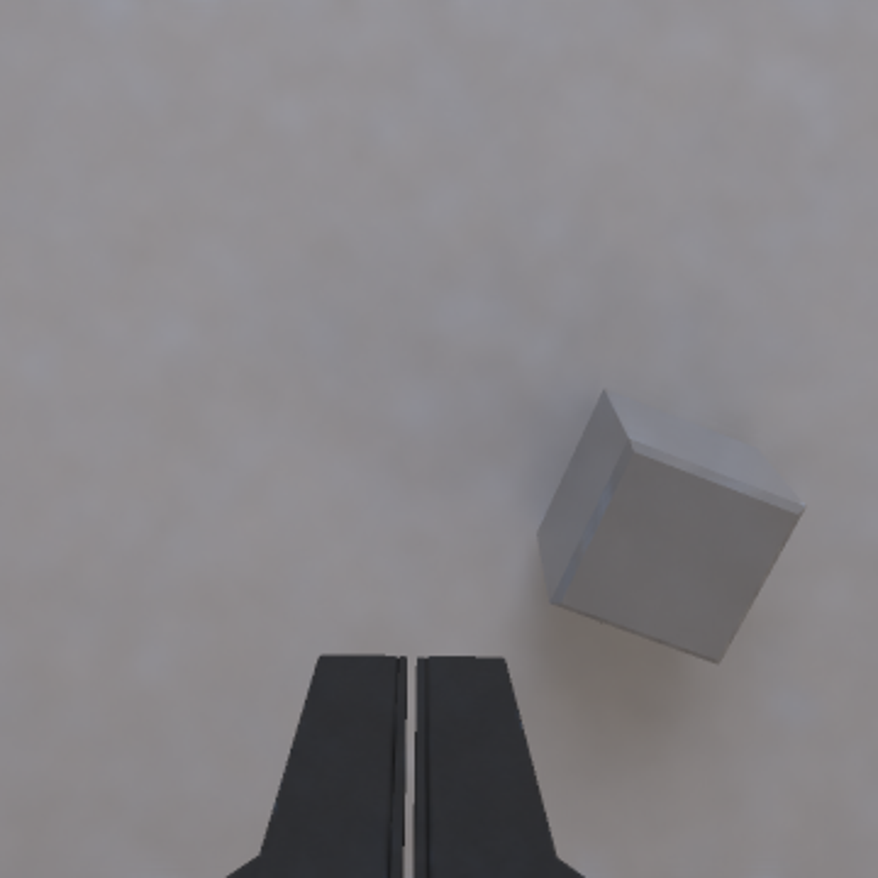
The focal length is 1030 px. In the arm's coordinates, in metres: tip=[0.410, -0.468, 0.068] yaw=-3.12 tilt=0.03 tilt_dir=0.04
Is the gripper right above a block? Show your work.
Block: pixel (664, 528)
Going straight down, the gripper lands at: (422, 556)
Gap right in the picture ≈ 0.031 m
Gap up in the picture ≈ 0.017 m
Picture right, in the arm's axes = (cos(yaw), sin(yaw)) = (cos(-3.12), sin(-3.12)) = (-1.000, -0.022)
Picture up, in the arm's axes = (-sin(yaw), cos(yaw)) = (0.022, -1.000)
Move = gap right × picture right + gap up × picture up = 0.031 × (-1.000, -0.022) + 0.017 × (0.022, -1.000) = (-0.031, -0.018) m
Goal = tip + move = (0.410, -0.468) + (-0.031, -0.018) = (0.379, -0.486) m
Distance to move = √((-0.031)² + (-0.018)²) = 0.036 m
Lined up (within 0.02 m)? 0.036 ≥ 0.02, so no
